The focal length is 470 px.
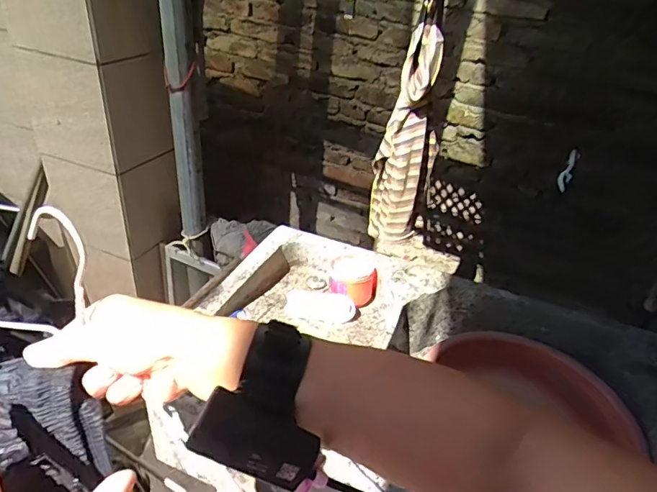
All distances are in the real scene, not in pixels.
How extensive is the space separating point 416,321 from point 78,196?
1.13 m

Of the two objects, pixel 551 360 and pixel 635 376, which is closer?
pixel 635 376

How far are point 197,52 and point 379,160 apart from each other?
0.62 meters

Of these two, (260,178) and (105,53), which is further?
(260,178)

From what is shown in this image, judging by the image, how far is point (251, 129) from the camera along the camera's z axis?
1994 millimetres

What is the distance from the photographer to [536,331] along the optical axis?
1.05 metres

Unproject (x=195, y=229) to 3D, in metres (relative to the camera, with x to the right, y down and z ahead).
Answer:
(-0.447, -0.055, 1.586)

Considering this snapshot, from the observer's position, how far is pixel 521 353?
101.2 centimetres

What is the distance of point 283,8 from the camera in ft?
5.69

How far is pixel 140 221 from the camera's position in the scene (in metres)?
1.53

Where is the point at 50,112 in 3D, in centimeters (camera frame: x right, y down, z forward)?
(-80.8, -38.8, 136.9)

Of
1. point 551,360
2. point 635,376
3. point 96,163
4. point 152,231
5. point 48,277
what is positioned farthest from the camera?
point 48,277

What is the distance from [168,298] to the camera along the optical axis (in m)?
1.74

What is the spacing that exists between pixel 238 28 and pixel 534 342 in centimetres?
152.5

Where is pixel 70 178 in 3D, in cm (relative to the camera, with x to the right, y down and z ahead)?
(-80.9, -21.1, 147.7)

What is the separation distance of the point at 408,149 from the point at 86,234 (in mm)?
1137

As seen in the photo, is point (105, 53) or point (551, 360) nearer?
point (551, 360)

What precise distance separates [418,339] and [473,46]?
0.97m

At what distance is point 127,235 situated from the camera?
4.990 ft

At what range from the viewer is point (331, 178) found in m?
2.00

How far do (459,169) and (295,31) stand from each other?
31.34 inches

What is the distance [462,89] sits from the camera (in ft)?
5.25

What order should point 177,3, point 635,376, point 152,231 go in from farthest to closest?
1. point 152,231
2. point 177,3
3. point 635,376
